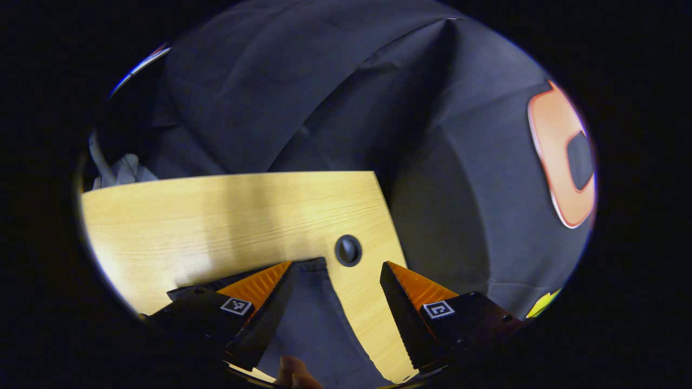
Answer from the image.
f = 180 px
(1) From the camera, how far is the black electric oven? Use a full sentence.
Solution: No black electric oven in view, so I can't say.
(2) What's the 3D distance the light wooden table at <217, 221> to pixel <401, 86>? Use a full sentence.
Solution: The 3D distance between the light wooden table at <217, 221> and pixel <401, 86> comes to 334 millimeters.
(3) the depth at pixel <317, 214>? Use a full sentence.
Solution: The z-distance from the camera to pixel <317, 214> is 235 millimeters.
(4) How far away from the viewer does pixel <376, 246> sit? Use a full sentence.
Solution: The depth of pixel <376, 246> is 285 millimeters.
